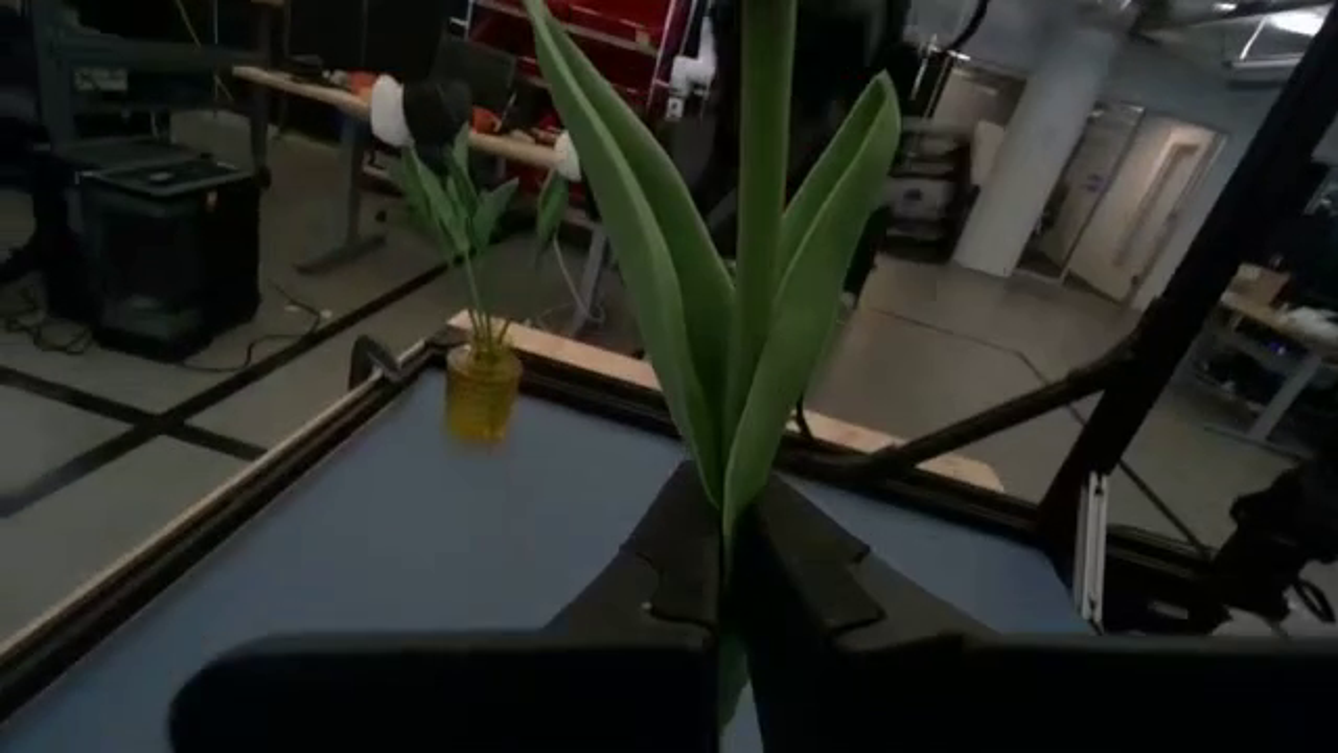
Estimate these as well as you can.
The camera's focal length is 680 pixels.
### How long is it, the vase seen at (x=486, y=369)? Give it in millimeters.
close to 95 millimetres

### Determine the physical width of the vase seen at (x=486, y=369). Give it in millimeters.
Roughly 66 millimetres.

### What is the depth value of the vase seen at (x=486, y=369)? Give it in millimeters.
638 millimetres from the camera.

